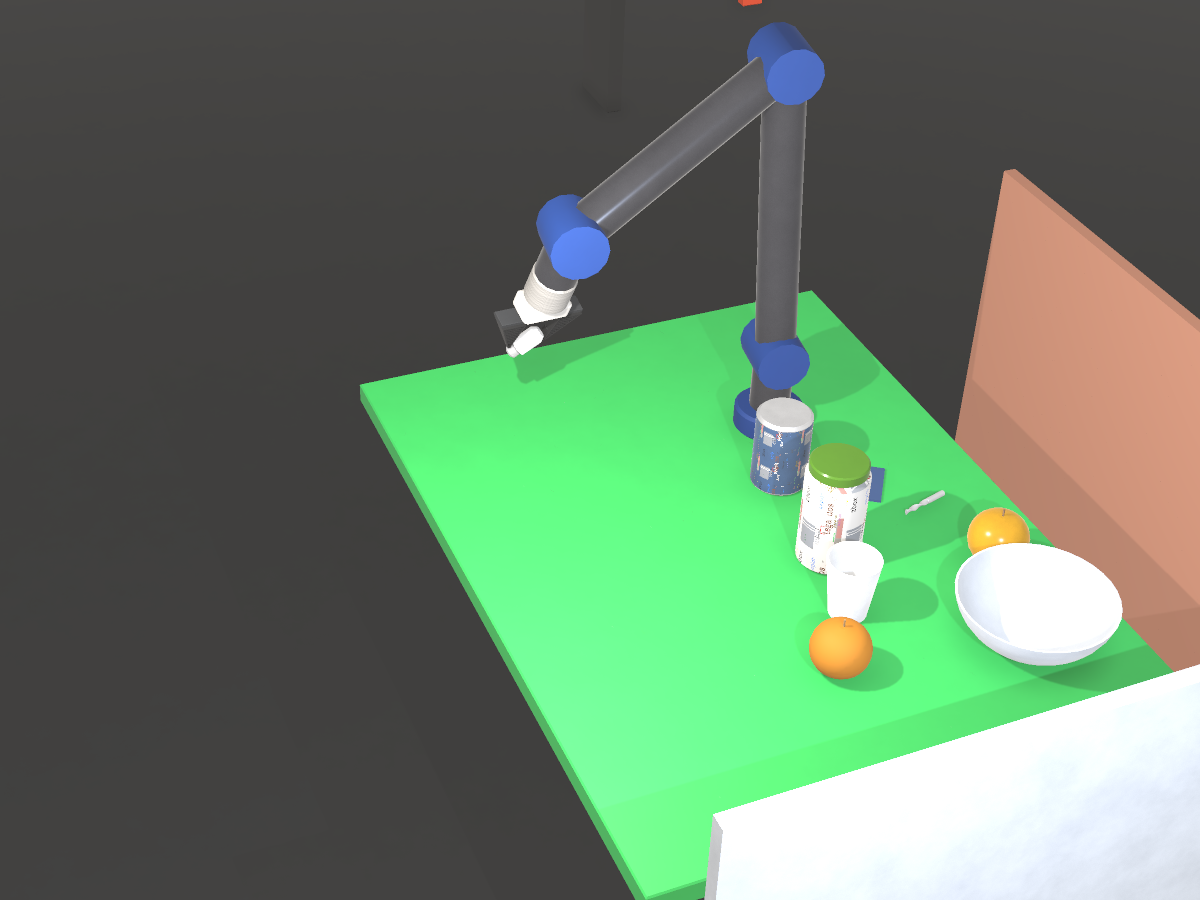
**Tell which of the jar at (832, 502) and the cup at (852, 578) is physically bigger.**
jar

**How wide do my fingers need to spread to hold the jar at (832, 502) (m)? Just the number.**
0.08

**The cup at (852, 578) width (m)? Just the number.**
0.06

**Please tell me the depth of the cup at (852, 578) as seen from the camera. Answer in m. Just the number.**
2.18

